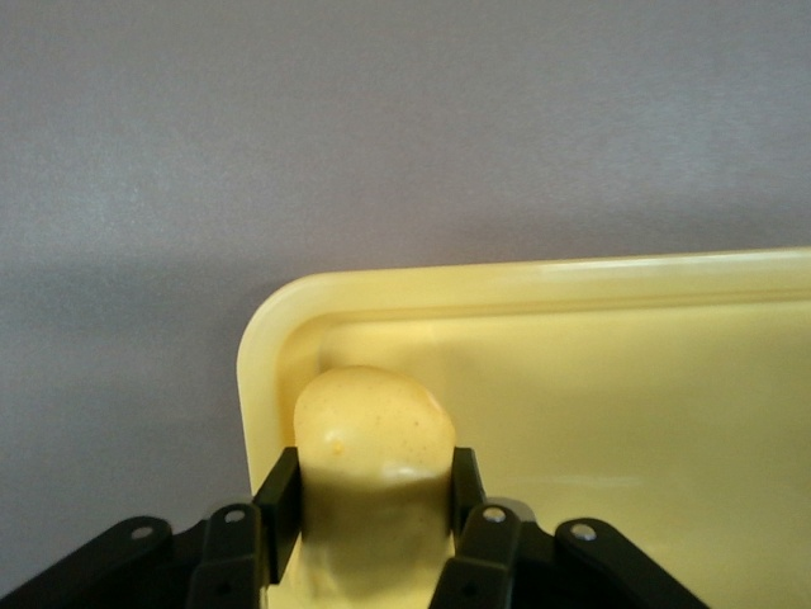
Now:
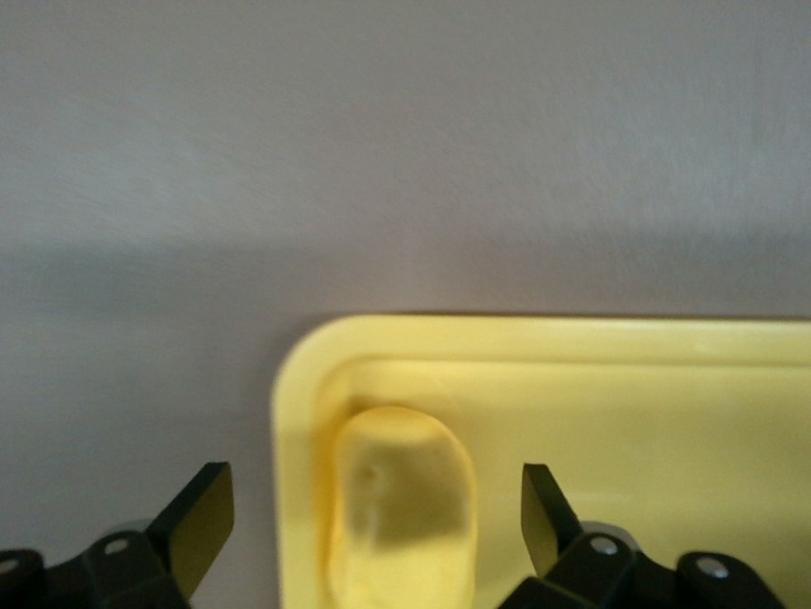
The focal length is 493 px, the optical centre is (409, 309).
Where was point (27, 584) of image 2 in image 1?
on the gripper
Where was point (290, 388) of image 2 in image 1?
[251, 356]
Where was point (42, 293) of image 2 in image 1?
out of view
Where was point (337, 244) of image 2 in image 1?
[295, 200]
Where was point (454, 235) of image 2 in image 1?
[419, 183]
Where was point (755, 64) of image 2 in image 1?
out of view
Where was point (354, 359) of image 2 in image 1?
[318, 322]
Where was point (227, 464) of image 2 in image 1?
on the gripper
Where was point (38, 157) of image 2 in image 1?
out of view
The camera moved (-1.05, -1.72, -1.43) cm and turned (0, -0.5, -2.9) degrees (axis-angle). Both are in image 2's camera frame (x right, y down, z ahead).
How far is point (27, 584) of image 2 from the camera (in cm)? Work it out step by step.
In image 1: it moves with the camera, so can't triangulate
Depth by eye ≈ 9.5 cm
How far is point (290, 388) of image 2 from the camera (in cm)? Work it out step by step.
In image 1: (251, 356)
Lens distortion: small
With the camera's turn undone = (251, 356) rotated by (0, 0.5, 2.9) degrees = (254, 348)
Shift in y = 348 - 388 = -40 px
Pixels from centre = 348 - 309 = 39 px
Depth = (focal length * move down - pixels from centre * move ahead) / shift = (493 * (-1.72) - 39 * (-1.43)) / (-40) = (-847.96 - (-55.77)) / (-40) = -792.19 / (-40) = 19.8 cm
